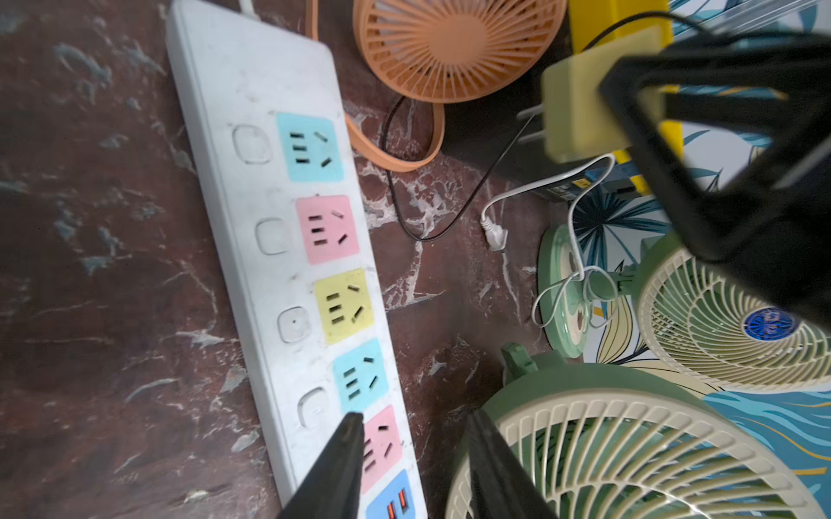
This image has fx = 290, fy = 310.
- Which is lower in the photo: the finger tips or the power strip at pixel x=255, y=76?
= the finger tips
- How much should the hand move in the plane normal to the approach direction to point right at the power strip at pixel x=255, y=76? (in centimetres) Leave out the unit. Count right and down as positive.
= [-7.8, -9.8]
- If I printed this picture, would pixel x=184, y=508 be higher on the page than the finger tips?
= no
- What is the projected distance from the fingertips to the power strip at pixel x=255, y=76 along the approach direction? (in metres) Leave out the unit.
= 0.103
